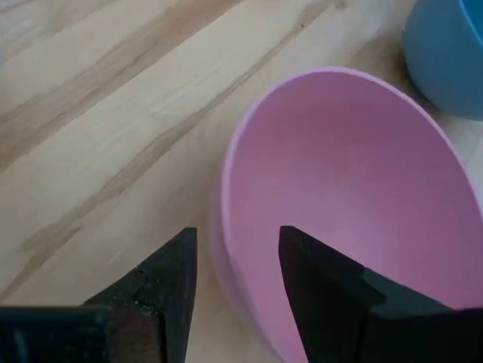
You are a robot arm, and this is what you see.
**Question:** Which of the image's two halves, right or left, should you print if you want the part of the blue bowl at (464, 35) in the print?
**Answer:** Right.

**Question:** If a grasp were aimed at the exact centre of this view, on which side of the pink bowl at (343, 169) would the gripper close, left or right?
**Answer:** Left.

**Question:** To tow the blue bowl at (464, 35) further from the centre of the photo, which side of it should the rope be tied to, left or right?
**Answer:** Right.

